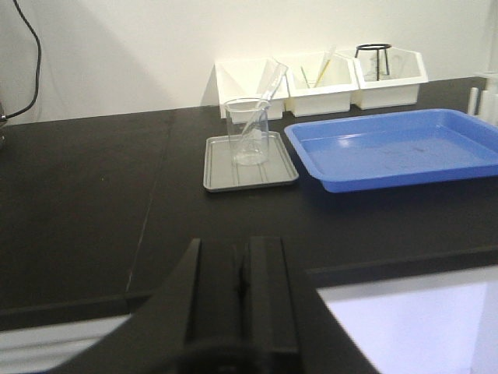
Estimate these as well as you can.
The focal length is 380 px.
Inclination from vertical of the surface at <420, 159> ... 90°
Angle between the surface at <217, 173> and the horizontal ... 2°
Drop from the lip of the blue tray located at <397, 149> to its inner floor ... 3.0 centimetres
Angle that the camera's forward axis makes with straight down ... 64°
